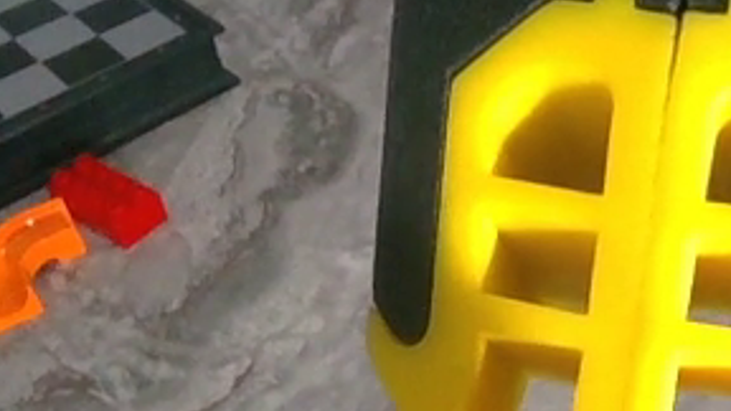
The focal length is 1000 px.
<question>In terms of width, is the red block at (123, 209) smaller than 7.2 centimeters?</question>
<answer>yes</answer>
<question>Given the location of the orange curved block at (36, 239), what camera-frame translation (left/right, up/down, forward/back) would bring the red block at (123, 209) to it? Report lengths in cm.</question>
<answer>left by 4.3 centimeters, down by 1.7 centimeters and back by 1.0 centimeters</answer>
